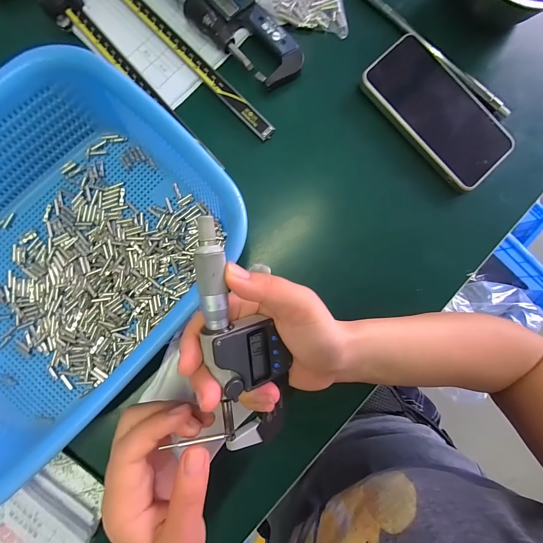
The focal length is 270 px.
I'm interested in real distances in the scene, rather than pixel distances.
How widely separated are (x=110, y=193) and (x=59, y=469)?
24.6cm

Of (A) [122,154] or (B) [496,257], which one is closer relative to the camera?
(A) [122,154]

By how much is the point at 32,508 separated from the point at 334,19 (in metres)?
0.517

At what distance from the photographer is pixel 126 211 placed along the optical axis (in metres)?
0.252

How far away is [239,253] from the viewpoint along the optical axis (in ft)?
0.610

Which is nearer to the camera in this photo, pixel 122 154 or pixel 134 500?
pixel 134 500

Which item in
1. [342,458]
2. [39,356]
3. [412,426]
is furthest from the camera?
[412,426]

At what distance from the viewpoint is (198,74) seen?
10.23 inches

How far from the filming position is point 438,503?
18.5cm

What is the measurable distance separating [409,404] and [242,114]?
0.418 metres

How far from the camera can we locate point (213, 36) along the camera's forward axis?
0.254 metres

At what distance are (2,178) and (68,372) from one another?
17.3cm

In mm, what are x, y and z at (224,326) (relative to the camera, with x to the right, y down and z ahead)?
(-28, 33, 163)

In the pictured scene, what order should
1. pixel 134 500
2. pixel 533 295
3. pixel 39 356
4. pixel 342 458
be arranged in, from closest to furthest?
pixel 134 500
pixel 39 356
pixel 342 458
pixel 533 295

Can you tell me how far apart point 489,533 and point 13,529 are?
347 millimetres

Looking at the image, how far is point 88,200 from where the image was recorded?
9.78 inches

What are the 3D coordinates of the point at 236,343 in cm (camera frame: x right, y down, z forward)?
(-2.1, 4.2, 15.9)

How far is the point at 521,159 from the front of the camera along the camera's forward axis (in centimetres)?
26.8

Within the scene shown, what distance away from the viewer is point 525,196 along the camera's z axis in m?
0.271

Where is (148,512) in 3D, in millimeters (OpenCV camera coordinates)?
(-73, 143, 160)

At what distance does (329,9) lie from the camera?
26.8 cm

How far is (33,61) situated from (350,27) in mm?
278

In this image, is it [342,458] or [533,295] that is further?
[533,295]
